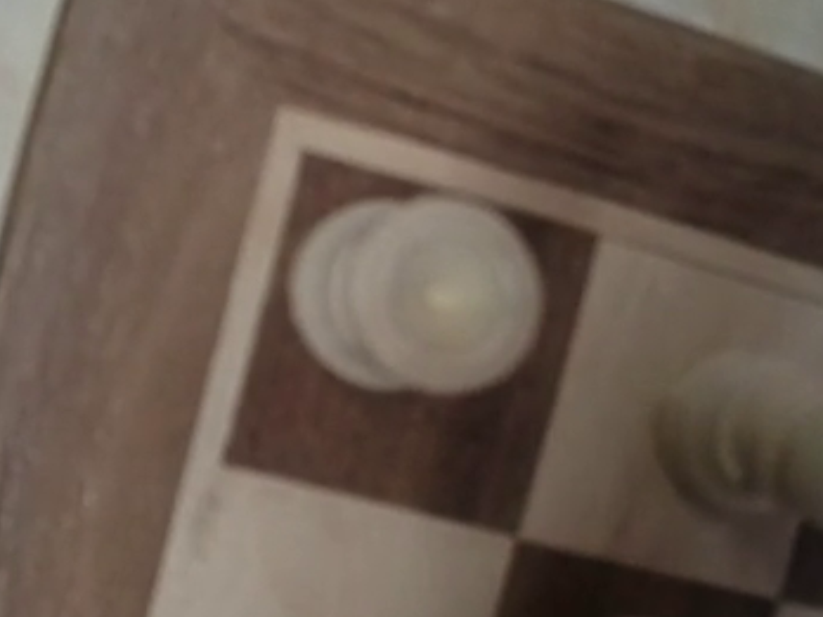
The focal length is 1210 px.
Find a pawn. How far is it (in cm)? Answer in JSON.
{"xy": [417, 294], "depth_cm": 8.3}
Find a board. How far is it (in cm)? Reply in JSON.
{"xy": [249, 608], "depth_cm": 11.5}
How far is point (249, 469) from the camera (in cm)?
11.4
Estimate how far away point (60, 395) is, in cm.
11.1
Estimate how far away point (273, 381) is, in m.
0.113
